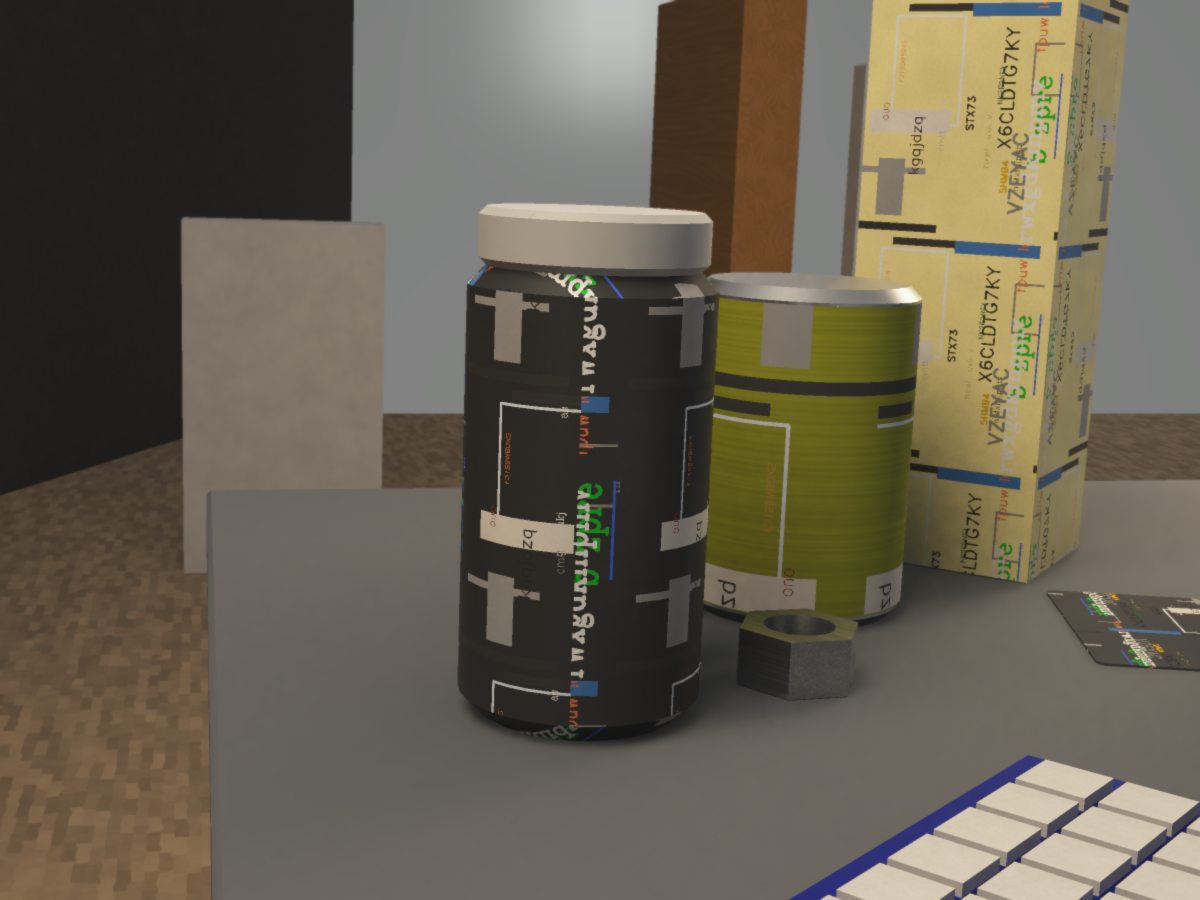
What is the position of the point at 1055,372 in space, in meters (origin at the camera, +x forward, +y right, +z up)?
(0.593, 0.165, 0.028)

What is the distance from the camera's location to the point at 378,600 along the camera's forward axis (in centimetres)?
54.3

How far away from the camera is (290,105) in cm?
480.7

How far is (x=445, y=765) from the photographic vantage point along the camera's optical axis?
1.316ft

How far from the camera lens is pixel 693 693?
435mm

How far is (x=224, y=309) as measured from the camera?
2.934 m

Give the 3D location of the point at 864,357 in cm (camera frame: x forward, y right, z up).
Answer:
(51.0, 8.3, 2.9)

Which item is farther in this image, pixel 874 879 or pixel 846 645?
pixel 846 645

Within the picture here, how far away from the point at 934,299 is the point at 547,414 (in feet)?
0.800

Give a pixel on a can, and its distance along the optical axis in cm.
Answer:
(810, 444), 51.3 cm

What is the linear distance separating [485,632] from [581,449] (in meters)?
0.057

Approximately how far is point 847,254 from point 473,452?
320.5 cm

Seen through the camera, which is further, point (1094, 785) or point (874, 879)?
point (1094, 785)

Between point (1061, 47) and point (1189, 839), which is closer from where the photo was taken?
point (1189, 839)

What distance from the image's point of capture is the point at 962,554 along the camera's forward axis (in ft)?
1.990

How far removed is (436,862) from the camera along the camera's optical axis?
34.7 cm

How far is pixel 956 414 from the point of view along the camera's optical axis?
1.970 feet

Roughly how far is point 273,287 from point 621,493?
2.628 m
